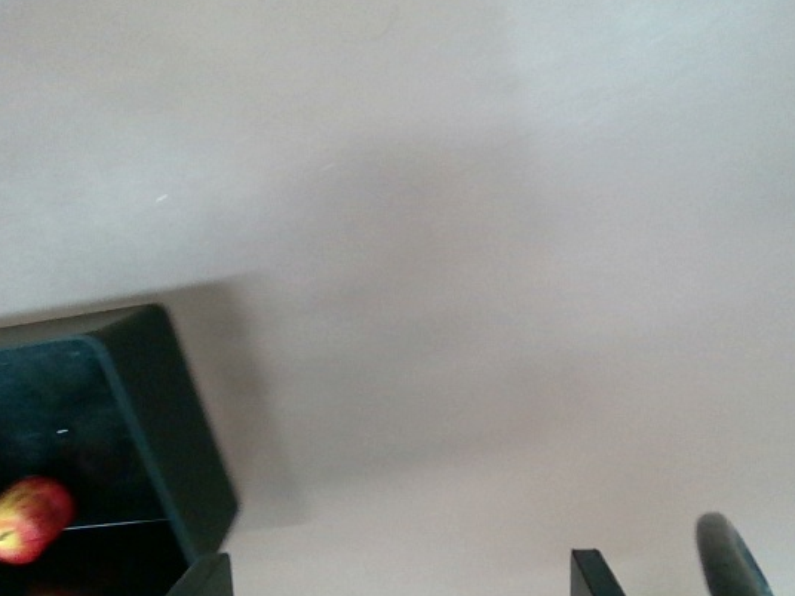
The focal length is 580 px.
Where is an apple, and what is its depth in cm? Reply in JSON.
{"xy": [22, 522], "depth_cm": 49.4}
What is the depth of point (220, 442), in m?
0.540
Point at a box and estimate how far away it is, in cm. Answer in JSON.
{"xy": [85, 401], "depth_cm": 49.9}
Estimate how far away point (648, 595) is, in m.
0.559
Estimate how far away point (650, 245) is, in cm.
43.2
